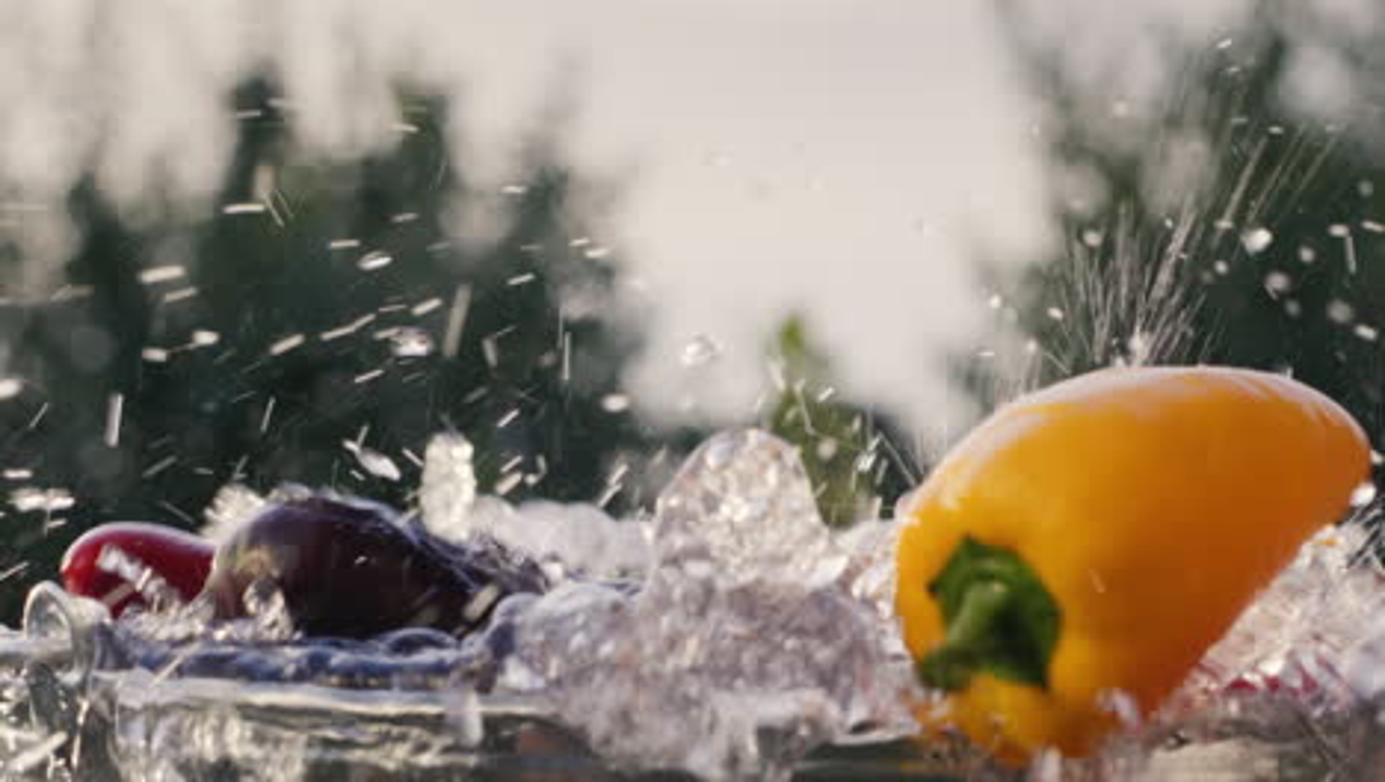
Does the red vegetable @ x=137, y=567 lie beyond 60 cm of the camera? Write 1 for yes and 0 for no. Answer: 1
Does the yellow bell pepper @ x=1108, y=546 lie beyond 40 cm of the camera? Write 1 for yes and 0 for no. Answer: 1
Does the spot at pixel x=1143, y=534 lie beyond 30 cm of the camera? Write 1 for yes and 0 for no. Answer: 1
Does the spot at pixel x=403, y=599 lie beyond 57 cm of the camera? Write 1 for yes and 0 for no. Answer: 1
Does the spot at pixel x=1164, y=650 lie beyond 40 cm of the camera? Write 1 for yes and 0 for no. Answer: 1
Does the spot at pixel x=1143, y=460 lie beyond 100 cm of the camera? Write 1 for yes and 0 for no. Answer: 0
